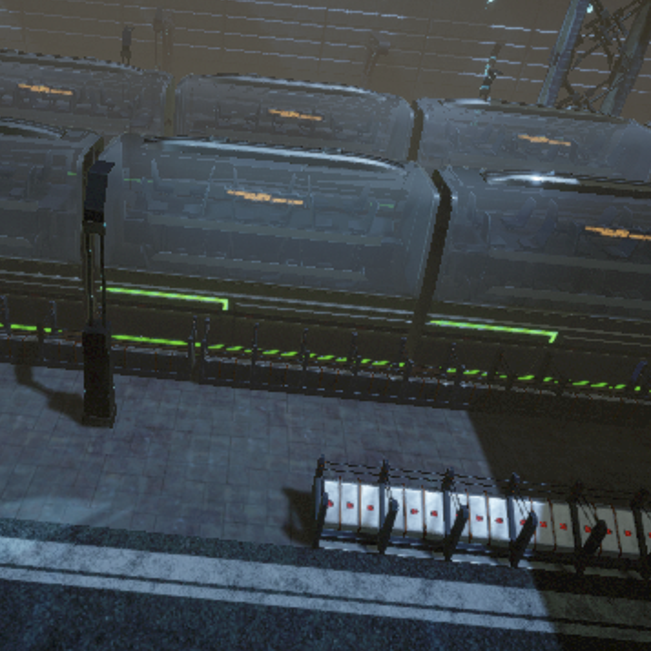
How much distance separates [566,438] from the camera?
49.2 ft

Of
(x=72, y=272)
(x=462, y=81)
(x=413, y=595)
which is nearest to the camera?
(x=413, y=595)

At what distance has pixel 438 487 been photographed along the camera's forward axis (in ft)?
42.8

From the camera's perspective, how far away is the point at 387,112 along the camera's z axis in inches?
1417

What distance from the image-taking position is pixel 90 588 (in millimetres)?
9868

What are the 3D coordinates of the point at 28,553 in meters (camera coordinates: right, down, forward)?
(-5.14, 3.85, 10.06)

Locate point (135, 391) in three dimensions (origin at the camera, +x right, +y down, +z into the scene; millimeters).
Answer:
(-4483, 1479, 13497)

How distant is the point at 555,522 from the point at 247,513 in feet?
18.8

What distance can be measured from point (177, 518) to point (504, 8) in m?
33.5

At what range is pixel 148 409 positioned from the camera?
13136 mm

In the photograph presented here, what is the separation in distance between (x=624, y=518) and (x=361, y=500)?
495 cm

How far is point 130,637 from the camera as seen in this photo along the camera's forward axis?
31.0 feet

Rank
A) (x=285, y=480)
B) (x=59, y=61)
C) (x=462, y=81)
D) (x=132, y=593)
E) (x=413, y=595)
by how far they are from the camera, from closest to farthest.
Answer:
(x=132, y=593)
(x=413, y=595)
(x=285, y=480)
(x=59, y=61)
(x=462, y=81)

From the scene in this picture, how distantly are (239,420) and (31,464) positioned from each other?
441cm

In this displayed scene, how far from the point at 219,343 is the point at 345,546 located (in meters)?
7.07

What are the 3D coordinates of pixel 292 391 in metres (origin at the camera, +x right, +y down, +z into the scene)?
(-0.88, 1.48, 14.39)

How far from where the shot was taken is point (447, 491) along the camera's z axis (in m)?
11.9

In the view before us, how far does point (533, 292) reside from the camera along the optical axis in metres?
15.3

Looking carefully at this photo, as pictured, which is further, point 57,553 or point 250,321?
point 250,321

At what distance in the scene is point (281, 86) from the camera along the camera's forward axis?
1875cm

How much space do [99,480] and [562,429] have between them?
10614 millimetres

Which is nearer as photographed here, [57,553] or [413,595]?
[57,553]

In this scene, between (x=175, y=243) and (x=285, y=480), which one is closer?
(x=285, y=480)
